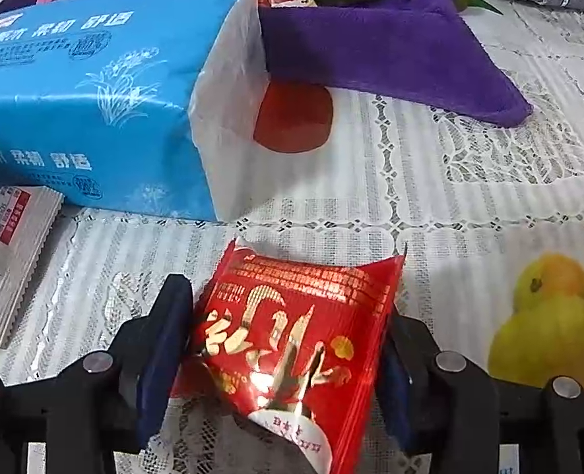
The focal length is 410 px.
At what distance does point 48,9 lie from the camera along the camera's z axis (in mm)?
143

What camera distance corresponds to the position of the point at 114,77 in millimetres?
106

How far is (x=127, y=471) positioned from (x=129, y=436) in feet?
0.170

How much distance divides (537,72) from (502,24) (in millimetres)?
55

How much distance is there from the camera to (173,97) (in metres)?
0.104

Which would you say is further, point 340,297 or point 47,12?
point 47,12

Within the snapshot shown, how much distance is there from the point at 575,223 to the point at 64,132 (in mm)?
193

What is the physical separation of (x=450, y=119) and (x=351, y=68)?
0.168 ft

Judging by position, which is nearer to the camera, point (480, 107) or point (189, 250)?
point (189, 250)

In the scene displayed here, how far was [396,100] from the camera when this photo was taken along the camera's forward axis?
17.5 cm

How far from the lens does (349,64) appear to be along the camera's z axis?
6.81 inches

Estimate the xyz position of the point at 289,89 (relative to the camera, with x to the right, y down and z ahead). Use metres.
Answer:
(-0.001, -0.070, 0.183)

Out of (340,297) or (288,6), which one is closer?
(340,297)

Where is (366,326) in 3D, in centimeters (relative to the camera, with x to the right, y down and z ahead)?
(1.6, 1.9, 8.5)

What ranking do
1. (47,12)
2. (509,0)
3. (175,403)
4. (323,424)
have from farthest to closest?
(509,0) > (47,12) > (175,403) > (323,424)

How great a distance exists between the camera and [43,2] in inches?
6.99

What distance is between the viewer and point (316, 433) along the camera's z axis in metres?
0.075

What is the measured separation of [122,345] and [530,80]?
222 millimetres

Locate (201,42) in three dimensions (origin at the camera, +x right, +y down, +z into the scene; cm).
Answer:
(-2.8, -6.0, 11.4)

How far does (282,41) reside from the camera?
171mm

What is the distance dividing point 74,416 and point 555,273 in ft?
0.485

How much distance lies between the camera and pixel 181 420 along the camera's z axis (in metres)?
0.107

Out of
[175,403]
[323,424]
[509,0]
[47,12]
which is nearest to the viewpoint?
[323,424]
